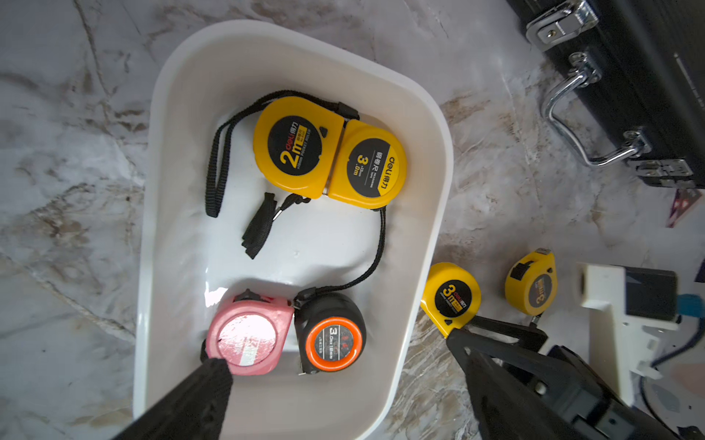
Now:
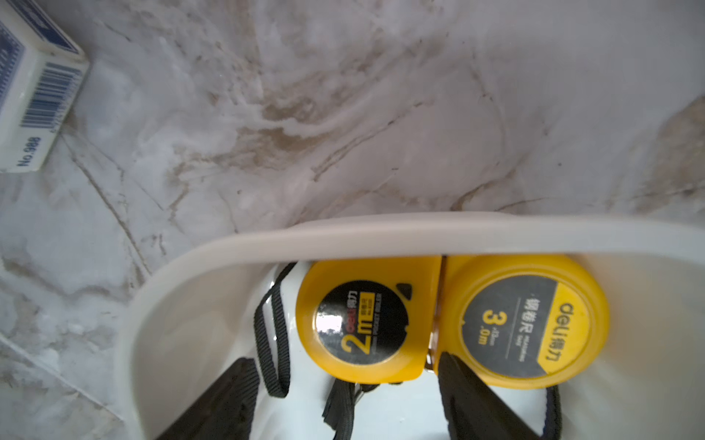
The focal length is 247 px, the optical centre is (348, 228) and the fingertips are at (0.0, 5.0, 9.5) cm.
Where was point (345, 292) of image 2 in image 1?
[291, 122]
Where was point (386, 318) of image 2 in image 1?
[310, 146]
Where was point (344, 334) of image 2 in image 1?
[283, 150]
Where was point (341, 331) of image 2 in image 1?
[282, 147]
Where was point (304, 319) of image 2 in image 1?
[261, 133]
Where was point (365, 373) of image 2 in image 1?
[290, 181]
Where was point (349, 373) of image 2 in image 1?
[280, 179]
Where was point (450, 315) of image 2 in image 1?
[342, 154]
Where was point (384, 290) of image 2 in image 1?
[312, 128]
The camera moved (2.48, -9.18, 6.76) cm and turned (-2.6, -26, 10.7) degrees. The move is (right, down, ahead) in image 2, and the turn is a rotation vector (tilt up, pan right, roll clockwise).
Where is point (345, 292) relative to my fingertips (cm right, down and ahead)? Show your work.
Match in image 1: (291, 122)
Lens distortion: small, but non-square pixels can throw off triangulation
Estimated depth: about 9.0 cm
Right of the camera = (x - centre x) * depth / focal length = (345 - 348) * 9.0 / 247 = -0.1 cm
Down from the camera = (y - centre y) * depth / focal length = (292 - 228) * 9.0 / 247 = 2.3 cm
From the fingertips = (right, down, depth) - fingertips = (-0.1, 2.3, 9.0) - (0.0, 5.0, 9.5) = (-0.1, -2.7, -0.5) cm
Between the fingers? no
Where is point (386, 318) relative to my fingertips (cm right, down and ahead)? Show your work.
Match in image 1: (310, 146)
Lens distortion: small, but non-square pixels can throw off triangulation
Estimated depth: about 9.1 cm
Right of the camera: about 1.4 cm
Down from the camera: about 3.1 cm
From the fingertips = (right, down, depth) - fingertips = (1.4, 3.1, 9.1) - (0.0, 5.0, 9.5) = (1.4, -1.9, -0.4) cm
Between the fingers? no
